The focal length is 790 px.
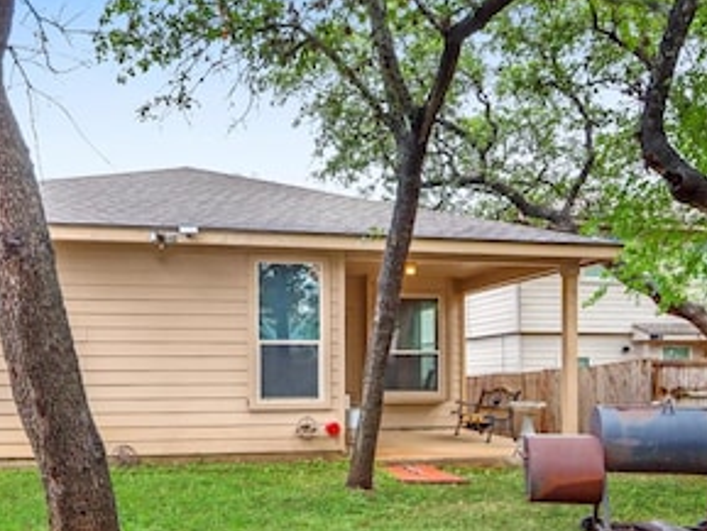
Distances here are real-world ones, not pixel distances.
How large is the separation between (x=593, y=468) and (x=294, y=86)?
608cm

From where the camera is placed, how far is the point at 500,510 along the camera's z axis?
6693 millimetres

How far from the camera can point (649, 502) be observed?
7278mm

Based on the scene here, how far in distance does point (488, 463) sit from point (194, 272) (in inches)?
169

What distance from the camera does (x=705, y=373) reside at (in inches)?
419

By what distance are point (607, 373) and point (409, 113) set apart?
621 centimetres

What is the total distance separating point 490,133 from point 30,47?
9.53 meters

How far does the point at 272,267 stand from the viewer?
9623 mm

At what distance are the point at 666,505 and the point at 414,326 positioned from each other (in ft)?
20.4

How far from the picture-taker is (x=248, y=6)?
7.38 meters

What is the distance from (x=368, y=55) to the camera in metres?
9.54

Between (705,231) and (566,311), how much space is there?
1.92 metres

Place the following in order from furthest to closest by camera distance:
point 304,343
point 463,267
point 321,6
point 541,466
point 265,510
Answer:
point 463,267 > point 304,343 > point 321,6 > point 265,510 > point 541,466

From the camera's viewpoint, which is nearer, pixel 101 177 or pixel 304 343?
pixel 304 343

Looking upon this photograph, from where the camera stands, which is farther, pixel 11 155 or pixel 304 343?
pixel 304 343

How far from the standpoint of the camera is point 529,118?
14011mm

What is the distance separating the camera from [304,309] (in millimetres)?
9674

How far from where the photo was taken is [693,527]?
5.75 metres

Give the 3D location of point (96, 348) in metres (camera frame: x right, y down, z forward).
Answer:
(-2.98, 0.97, 8.88)

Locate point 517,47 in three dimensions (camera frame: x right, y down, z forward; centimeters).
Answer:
(239, -316, 1224)

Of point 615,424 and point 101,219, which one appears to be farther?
point 101,219

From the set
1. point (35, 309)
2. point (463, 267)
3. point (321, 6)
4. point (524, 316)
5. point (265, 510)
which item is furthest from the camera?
point (524, 316)

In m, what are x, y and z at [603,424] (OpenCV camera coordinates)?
(1.69, 1.10, 5.38)
